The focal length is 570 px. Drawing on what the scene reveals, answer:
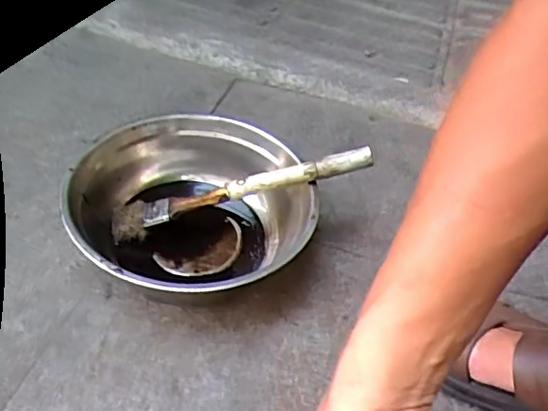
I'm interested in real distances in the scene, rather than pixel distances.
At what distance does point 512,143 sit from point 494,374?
0.961ft

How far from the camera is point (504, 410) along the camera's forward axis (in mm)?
501

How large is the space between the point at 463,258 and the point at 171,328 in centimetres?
34.3

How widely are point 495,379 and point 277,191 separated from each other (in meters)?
0.28

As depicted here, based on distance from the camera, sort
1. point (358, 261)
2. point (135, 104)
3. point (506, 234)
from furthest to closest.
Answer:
point (135, 104), point (358, 261), point (506, 234)

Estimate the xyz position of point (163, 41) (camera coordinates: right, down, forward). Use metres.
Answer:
(-0.166, -0.246, 0.862)

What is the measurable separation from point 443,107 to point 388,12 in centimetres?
31.4

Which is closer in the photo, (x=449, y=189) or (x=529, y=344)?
(x=449, y=189)

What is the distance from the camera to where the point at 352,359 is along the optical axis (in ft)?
0.95

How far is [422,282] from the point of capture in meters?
0.28

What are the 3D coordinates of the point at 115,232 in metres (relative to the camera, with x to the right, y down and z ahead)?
(-0.164, 0.028, 0.595)

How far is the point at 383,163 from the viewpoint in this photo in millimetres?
759

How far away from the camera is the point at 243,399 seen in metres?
0.51

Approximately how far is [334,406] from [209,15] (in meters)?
0.83

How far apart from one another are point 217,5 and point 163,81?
0.26 metres

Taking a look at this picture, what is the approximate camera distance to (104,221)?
59.7 cm

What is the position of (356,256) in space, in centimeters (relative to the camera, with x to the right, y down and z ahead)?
(9.1, 5.7, 63.2)

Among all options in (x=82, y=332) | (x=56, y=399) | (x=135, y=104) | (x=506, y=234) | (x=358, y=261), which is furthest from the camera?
(x=135, y=104)

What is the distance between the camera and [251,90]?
83.8 centimetres

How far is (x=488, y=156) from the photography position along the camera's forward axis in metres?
0.28

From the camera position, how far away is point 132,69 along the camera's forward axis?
0.84m

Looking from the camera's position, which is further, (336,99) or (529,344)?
(336,99)

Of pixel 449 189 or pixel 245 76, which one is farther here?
pixel 245 76
